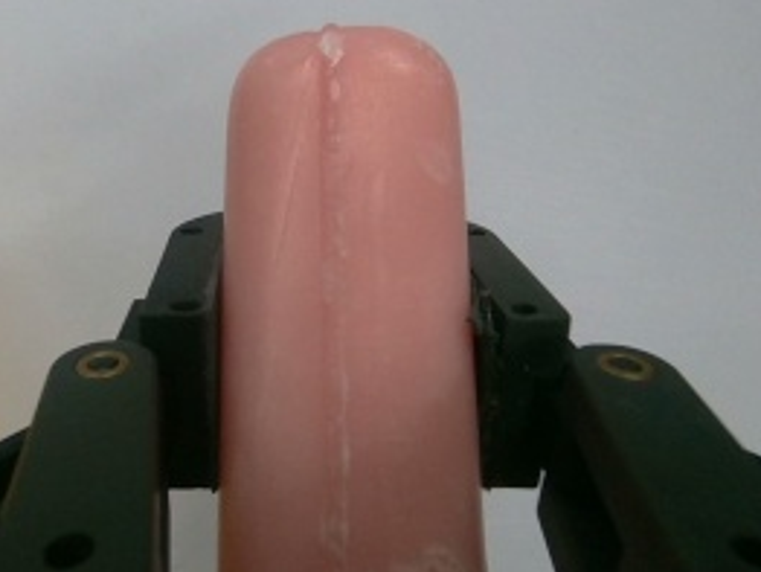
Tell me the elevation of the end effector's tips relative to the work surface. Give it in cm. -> 7.9 centimeters
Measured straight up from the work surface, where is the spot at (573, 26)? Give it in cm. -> 0.0 centimeters
